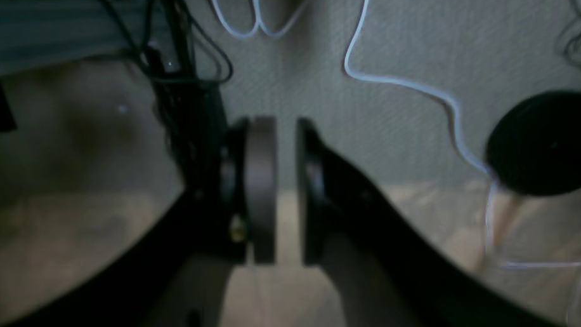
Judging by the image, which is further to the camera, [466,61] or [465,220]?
[465,220]

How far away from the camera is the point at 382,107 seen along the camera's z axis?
0.633 m

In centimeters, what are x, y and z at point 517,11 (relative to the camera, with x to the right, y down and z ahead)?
(35.9, -24.0, 55.5)

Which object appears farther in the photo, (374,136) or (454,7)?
(374,136)

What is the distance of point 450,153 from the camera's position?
25.93 inches

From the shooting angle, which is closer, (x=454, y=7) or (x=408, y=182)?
(x=454, y=7)

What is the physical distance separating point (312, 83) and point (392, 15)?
0.168 meters

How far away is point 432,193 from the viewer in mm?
694

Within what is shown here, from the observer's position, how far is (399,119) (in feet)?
2.100

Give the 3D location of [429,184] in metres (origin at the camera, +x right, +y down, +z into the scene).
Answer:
(0.274, 0.042, 0.687)

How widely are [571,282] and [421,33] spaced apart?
0.633 metres

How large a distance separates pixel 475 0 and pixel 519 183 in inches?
13.58

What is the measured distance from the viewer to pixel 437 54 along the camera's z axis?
1.935 feet

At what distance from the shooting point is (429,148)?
2.161 feet

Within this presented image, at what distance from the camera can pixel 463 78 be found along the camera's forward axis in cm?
60.3

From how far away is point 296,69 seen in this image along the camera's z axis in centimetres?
61.1

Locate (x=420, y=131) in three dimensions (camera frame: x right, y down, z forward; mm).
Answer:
(239, -58, 647)

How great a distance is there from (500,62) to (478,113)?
90 mm

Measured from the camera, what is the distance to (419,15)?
56.7cm

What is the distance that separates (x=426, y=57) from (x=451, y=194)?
0.275m

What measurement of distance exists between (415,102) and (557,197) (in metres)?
0.343
